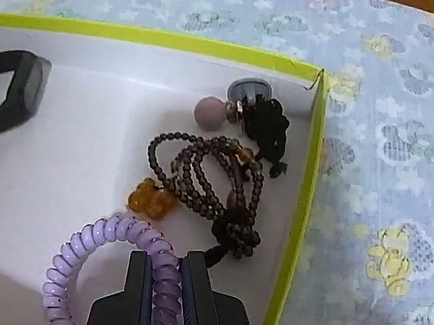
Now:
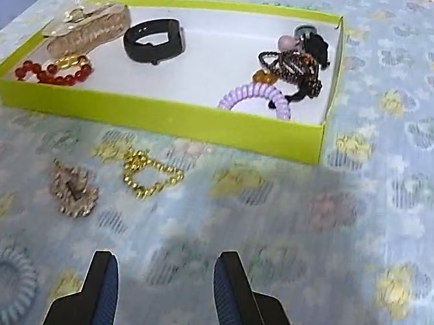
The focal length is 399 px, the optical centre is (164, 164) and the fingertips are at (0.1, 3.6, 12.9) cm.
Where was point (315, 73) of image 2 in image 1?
[252, 200]
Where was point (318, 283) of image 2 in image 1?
out of view
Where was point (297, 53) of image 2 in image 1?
[228, 139]
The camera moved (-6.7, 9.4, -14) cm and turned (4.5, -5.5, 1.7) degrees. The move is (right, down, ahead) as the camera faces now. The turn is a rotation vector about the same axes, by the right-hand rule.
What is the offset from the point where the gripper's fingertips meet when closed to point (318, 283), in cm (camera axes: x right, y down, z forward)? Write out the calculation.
In image 1: out of view, so can't triangulate
Depth ≈ 18.5 cm
Right of the camera ≈ 7.8 cm
Down from the camera ≈ 6.0 cm
Offset = (right, down, depth) - fingertips = (7.8, 6.0, 18.5) - (0.1, 3.6, 12.9) = (7.7, 2.4, 5.6) cm
Between the fingers? no
